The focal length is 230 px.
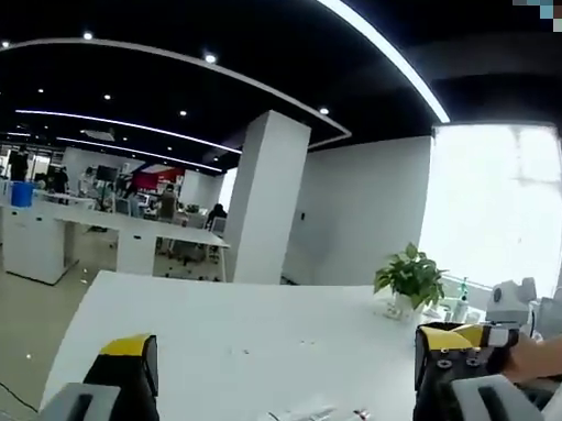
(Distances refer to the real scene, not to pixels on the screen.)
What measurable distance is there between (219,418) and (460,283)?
2456 mm

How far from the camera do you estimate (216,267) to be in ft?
11.350

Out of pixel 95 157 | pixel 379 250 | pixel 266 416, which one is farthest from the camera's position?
pixel 95 157

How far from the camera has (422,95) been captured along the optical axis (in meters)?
1.663

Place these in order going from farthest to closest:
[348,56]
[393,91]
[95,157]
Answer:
1. [95,157]
2. [393,91]
3. [348,56]

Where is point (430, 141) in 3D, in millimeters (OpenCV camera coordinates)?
(1828, -896, 2348)

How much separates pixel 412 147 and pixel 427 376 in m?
3.104

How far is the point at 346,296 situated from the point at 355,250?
1.780 metres

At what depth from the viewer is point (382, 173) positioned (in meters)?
2.870

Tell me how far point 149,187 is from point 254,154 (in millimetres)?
2686

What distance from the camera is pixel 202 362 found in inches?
17.19

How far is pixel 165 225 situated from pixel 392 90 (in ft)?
10.638

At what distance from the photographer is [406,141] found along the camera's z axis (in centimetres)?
264.1

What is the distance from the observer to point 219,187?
17.819 ft

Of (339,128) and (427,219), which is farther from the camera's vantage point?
(339,128)

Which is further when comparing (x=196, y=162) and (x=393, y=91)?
(x=196, y=162)

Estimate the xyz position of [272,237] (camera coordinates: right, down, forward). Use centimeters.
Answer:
(-11.6, 36.2, 304.4)

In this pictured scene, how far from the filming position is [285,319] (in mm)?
799

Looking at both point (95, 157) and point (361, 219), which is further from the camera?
point (95, 157)

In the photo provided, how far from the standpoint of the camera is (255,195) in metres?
2.868

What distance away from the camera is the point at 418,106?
7.294ft

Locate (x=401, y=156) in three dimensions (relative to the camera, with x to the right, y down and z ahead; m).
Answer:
(1.556, -0.726, 2.669)

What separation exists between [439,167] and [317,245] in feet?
6.942
